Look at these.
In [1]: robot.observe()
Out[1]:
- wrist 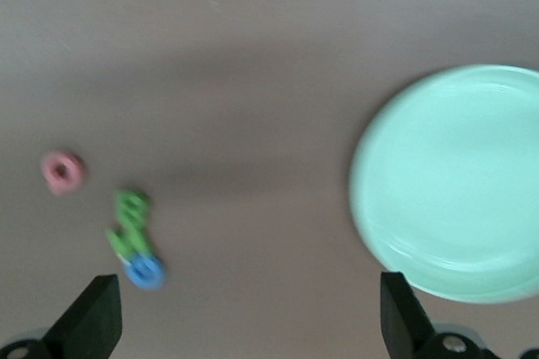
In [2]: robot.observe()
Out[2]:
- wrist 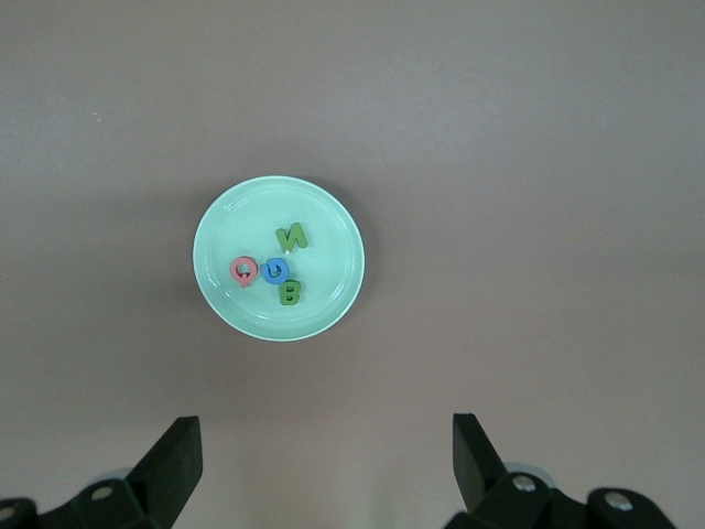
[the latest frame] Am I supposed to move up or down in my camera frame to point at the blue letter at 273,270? up
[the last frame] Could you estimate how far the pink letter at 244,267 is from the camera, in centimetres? 51.5
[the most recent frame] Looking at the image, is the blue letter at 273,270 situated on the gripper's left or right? left
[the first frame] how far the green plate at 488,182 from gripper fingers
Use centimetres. 27.6
